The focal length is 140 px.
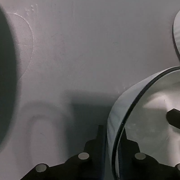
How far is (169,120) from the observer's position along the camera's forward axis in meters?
0.127

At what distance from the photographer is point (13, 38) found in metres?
0.107

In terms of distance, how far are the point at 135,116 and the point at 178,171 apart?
7.7 cm

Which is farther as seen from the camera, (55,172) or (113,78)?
(113,78)

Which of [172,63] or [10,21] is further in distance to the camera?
[172,63]

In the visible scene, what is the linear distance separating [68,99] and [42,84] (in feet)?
0.086

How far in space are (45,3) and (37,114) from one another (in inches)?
4.06

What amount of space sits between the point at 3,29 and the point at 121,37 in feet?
0.378

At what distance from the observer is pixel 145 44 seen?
130 mm

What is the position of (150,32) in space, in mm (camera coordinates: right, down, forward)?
(63, -63, 130)

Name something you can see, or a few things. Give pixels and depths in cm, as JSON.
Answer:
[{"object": "table", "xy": [77, 42], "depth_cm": 11.8}]

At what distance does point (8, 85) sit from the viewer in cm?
11.0

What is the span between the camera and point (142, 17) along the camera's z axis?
0.415ft

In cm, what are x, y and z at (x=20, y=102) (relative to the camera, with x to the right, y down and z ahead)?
(-6.3, 1.1, 11.3)

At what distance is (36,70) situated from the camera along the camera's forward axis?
4.47 inches

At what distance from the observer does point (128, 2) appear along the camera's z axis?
0.122m

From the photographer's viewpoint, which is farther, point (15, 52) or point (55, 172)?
point (15, 52)

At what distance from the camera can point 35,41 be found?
111 millimetres
